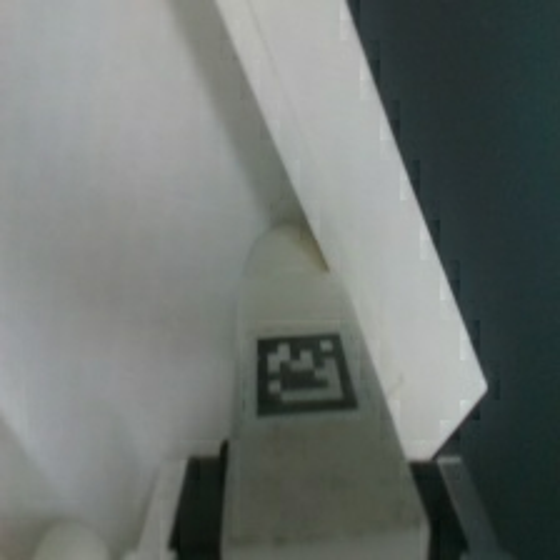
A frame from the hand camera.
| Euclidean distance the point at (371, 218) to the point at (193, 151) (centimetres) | 6 |
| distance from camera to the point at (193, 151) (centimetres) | 14 |
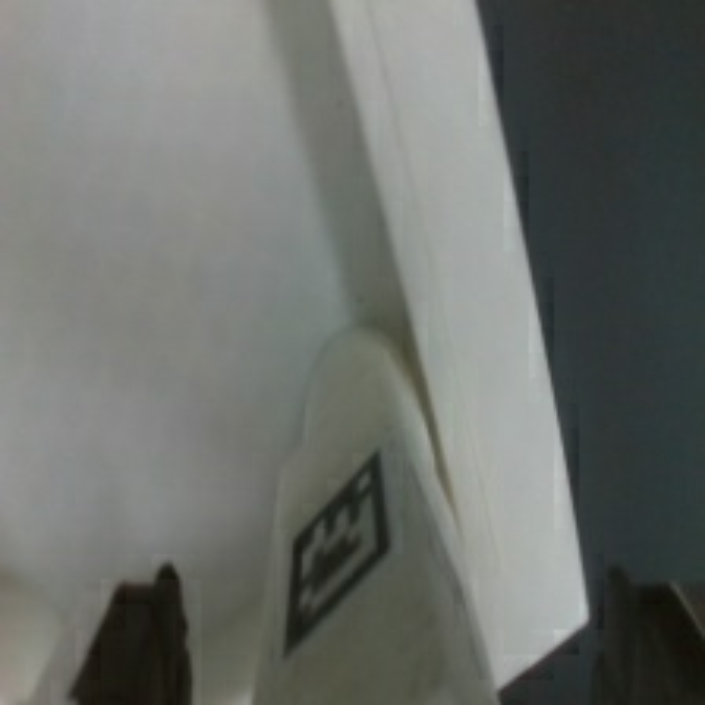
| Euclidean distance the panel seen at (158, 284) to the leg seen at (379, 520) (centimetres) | 8 |
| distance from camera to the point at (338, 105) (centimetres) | 13 |
